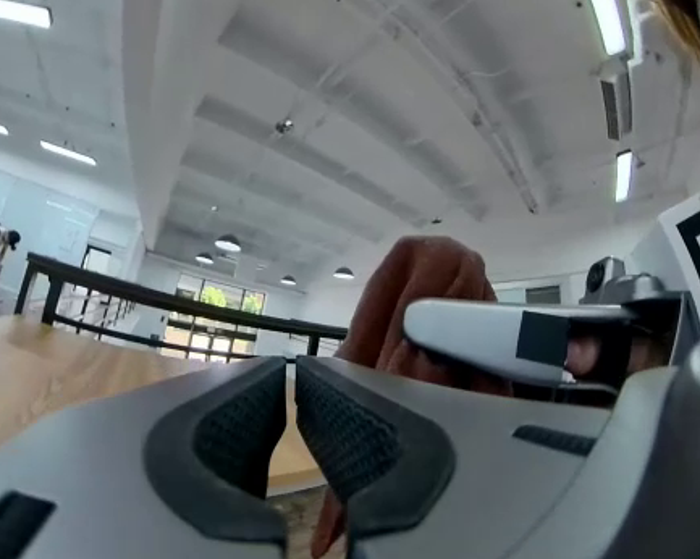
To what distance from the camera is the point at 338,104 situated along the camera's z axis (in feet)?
8.38

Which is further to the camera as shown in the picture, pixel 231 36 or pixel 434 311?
pixel 231 36

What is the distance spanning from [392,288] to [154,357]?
1012 mm

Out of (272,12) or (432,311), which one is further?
(272,12)

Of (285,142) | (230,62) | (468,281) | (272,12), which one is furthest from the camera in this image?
(285,142)

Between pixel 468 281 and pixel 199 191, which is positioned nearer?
pixel 468 281

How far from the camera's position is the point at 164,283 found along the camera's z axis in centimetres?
552.9

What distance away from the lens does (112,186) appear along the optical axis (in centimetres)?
364.2

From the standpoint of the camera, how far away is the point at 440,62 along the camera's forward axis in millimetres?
1863

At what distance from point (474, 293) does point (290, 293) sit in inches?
295.58

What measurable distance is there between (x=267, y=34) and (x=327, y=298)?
639.4cm

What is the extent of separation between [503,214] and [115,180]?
27.939 feet

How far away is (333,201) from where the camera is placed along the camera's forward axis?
194.85 inches

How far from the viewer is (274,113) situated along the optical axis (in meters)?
2.75

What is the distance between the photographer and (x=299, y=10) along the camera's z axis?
140.1 cm

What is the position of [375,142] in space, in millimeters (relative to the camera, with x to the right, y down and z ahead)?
(438, -1938, 3246)

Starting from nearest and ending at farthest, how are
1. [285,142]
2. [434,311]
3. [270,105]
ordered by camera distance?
[434,311] < [270,105] < [285,142]

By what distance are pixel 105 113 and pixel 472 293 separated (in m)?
5.33

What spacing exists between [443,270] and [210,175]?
494.1cm

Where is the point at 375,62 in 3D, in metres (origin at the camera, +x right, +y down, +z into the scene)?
(0.383, -2.190, 1.981)

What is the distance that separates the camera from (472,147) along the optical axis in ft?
10.31

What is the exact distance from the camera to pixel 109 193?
11.848 feet

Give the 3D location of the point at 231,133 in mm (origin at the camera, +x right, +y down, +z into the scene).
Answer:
(-1768, -2268, 3078)
